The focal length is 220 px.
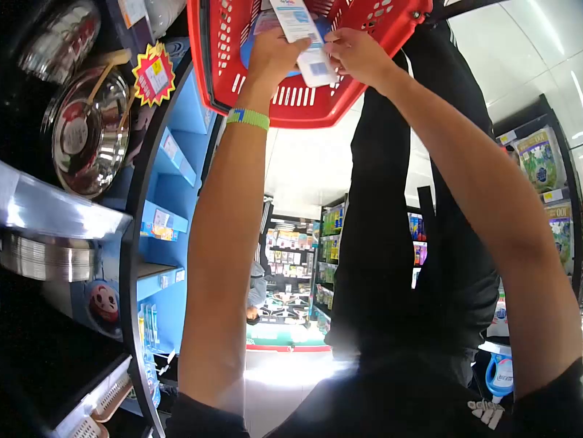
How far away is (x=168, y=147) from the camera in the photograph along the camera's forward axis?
52.4 cm

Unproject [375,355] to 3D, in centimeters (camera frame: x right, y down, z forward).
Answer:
(15.7, 27.1, 35.7)

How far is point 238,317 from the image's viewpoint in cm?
21.7

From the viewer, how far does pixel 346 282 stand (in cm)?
39.8

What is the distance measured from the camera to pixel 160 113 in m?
0.372

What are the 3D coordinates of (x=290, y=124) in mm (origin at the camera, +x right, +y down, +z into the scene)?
(-5, -218, 486)

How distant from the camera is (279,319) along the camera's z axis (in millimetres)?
4080

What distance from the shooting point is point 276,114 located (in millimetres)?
495

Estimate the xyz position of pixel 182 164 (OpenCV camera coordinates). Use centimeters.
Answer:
(-37.4, -18.0, 67.8)

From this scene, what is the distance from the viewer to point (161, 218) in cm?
55.5

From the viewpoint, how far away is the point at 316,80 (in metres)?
0.293

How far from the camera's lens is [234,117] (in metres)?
0.234
